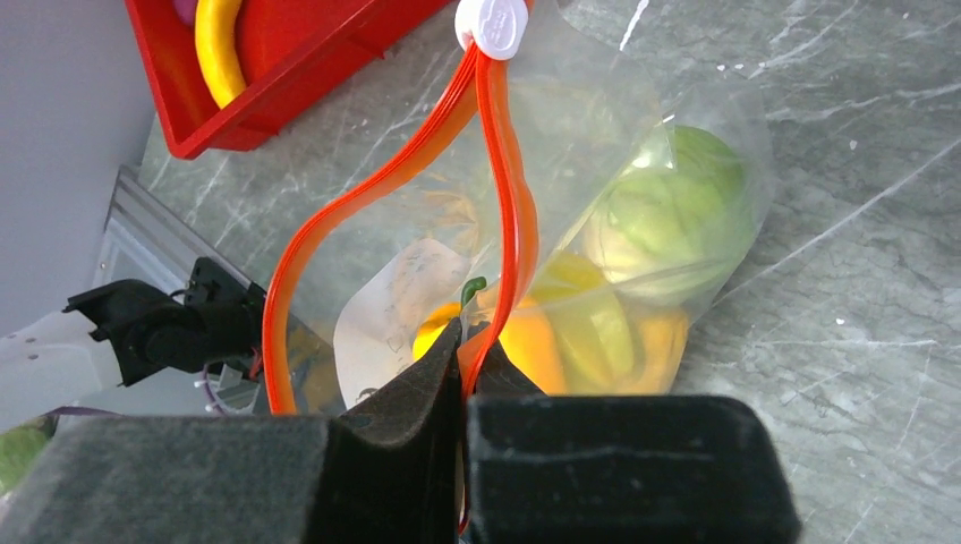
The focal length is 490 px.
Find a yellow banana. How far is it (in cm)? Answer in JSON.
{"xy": [214, 42], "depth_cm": 48.9}
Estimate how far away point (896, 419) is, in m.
0.291
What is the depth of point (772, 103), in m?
0.312
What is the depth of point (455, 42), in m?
0.409
